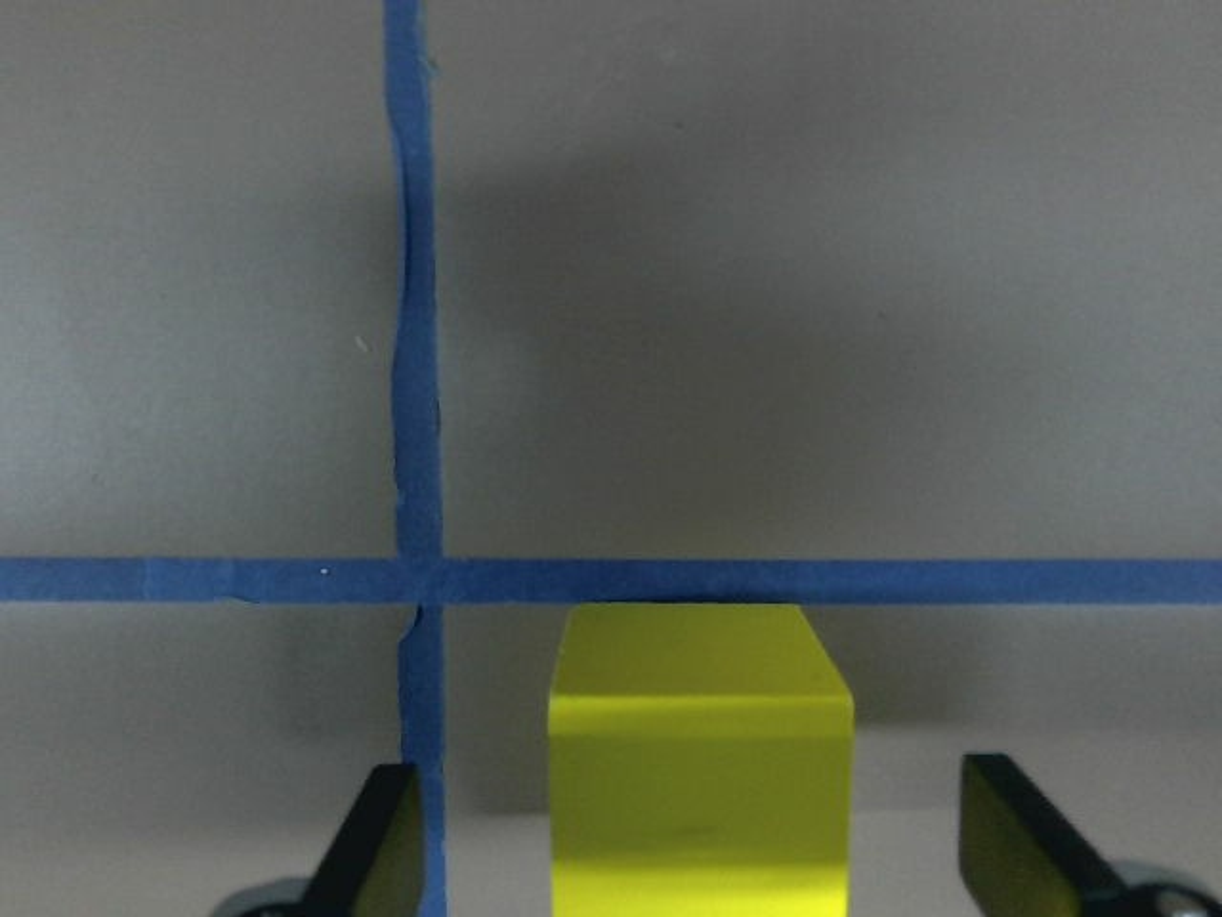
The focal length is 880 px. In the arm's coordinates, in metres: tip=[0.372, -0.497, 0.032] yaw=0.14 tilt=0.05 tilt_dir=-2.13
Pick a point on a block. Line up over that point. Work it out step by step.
Block: at (701, 717)
Where the gripper would land: (684, 778)
Offset right in the picture ≈ 0.002 m
Offset up in the picture ≈ 0.020 m
Picture right, in the arm's axes = (cos(yaw), sin(yaw)) = (cos(0.14), sin(0.14)) = (0.990, 0.140)
Picture up, in the arm's axes = (-sin(yaw), cos(yaw)) = (-0.140, 0.990)
Move = offset right × picture right + offset up × picture up = 0.002 × (0.990, 0.140) + 0.020 × (-0.140, 0.990) = (-0.001, 0.020) m
Goal = tip + move = (0.372, -0.497) + (-0.001, 0.020) = (0.371, -0.477) m
Length of the move = √((-0.001)² + 0.020²) = 0.02002 m
Lined up already (within 0.02 m)? 0.02002 ≥ 0.02, so no
